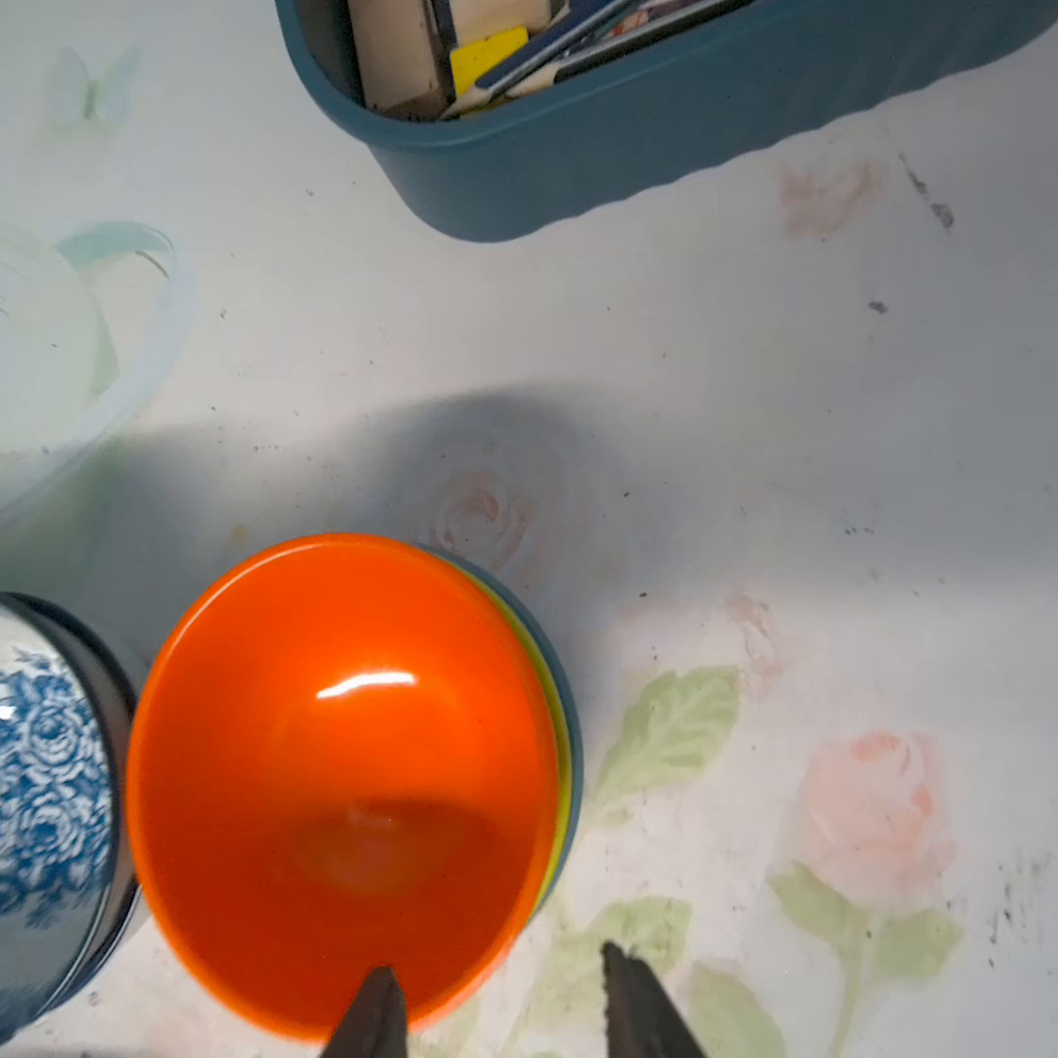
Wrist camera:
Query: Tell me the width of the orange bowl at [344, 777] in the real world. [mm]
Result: 108 millimeters
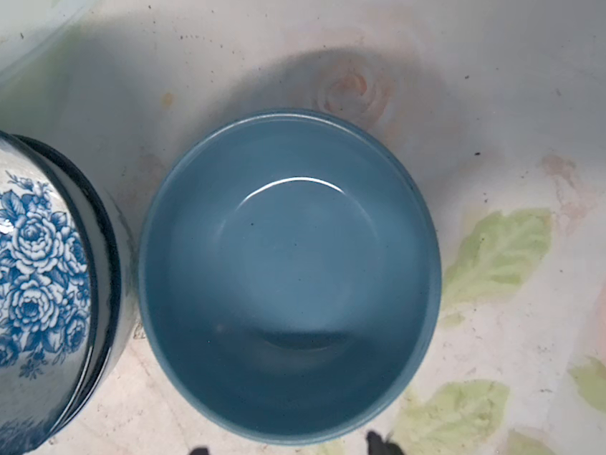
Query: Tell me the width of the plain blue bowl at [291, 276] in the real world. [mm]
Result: 113 millimeters
